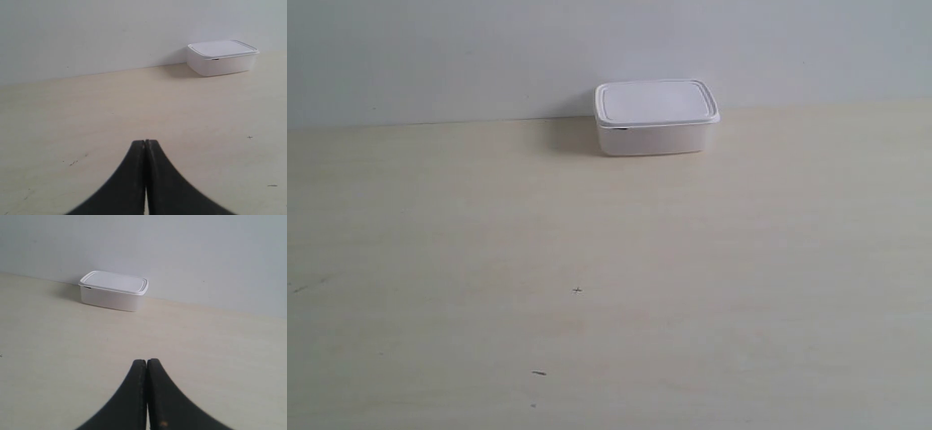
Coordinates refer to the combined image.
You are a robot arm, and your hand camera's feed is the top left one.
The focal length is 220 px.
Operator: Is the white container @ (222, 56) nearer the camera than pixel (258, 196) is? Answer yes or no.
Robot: No
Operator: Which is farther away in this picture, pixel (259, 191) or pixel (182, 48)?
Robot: Pixel (182, 48)
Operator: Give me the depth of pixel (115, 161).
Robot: Roughly 365 millimeters
